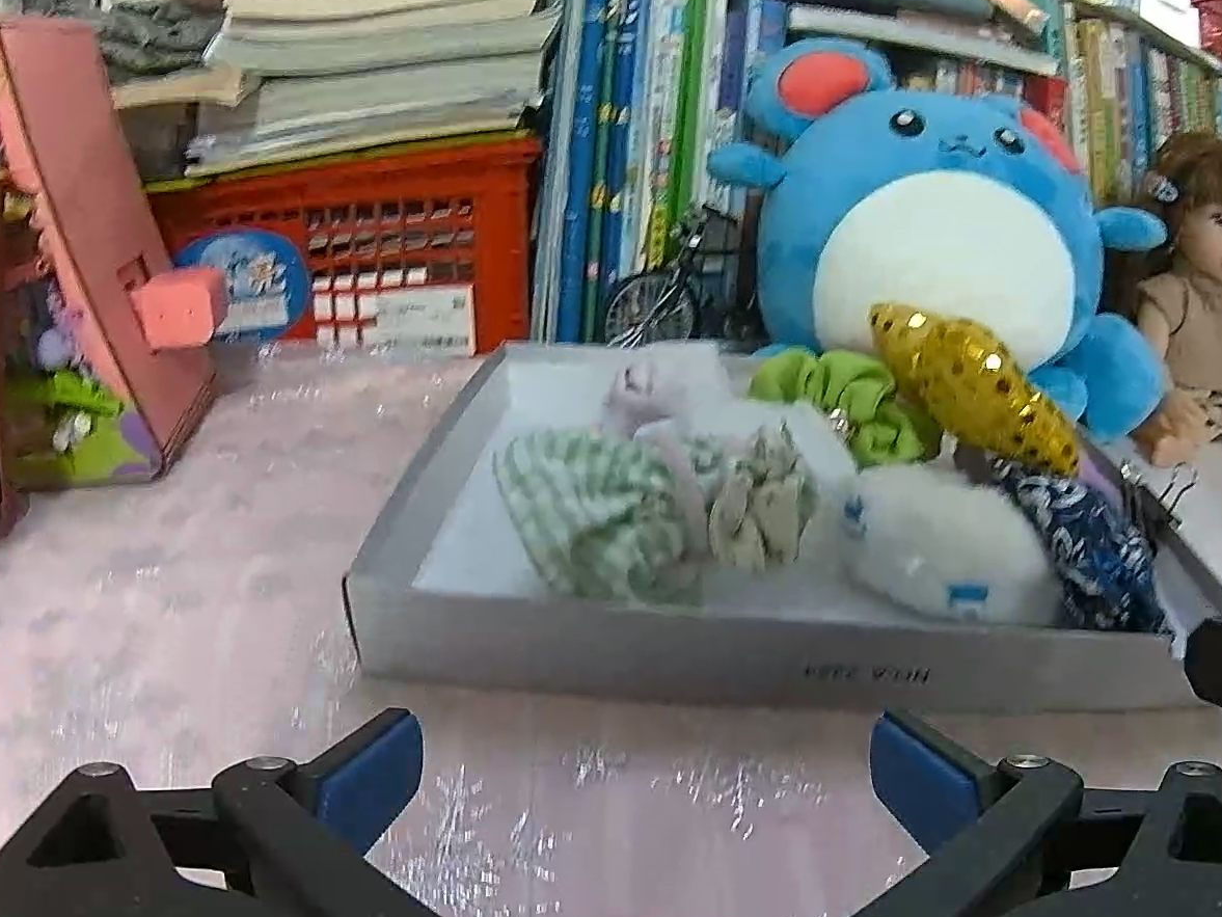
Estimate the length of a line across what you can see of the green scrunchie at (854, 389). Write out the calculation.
Physical size ≈ 7.8 cm
Edge pixels: (777, 354), (935, 454)
Apparent size = √((935 − 777)² + (454 − 354)²) = 187 px
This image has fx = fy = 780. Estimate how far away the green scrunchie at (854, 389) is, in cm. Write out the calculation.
Distance from the camera = focal length × physical size / apparent size = 780 × 7.8 / 187 = 32.5 cm
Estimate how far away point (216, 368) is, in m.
0.418
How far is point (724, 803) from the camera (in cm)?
19.2
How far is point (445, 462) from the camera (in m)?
0.296
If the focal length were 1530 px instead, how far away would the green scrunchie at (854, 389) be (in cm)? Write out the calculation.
Distance from the camera = focal length × physical size / apparent size = 1530 × 7.8 / 187 = 63.8 cm
